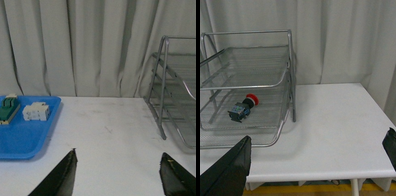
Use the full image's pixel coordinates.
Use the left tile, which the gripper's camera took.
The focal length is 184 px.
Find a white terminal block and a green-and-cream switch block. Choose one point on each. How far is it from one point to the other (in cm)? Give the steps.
White terminal block: pixel (35, 112), depth ≈ 58.6 cm
Green-and-cream switch block: pixel (6, 113), depth ≈ 58.6 cm
Difference across the image ≈ 9.5 cm
Depth difference = 58.6 − 58.6 = 0.0 cm
Distance = √(difference across the image² + depth difference²) = √(9.5² + 0.0²) = 9.5 cm
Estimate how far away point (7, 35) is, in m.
0.62
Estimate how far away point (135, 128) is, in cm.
57.6
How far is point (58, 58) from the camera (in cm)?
65.3
